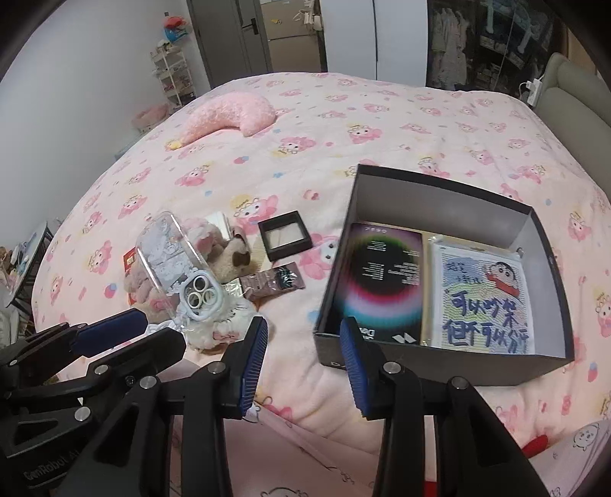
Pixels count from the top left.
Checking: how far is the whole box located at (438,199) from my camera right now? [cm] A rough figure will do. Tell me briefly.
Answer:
Somewhere near 29 centimetres.
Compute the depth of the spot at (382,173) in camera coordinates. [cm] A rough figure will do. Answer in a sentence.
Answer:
The spot at (382,173) sits about 29 centimetres away.
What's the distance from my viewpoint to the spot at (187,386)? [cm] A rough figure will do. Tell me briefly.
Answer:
Close to 6 centimetres.
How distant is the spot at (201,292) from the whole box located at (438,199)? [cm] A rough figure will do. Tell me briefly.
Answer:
Approximately 33 centimetres.
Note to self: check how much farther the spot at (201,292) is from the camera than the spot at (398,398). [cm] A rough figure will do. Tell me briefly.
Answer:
About 18 centimetres.
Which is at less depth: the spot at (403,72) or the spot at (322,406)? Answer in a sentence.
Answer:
I'd say the spot at (322,406).
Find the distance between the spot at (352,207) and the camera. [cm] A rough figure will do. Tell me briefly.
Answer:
Approximately 27 centimetres.
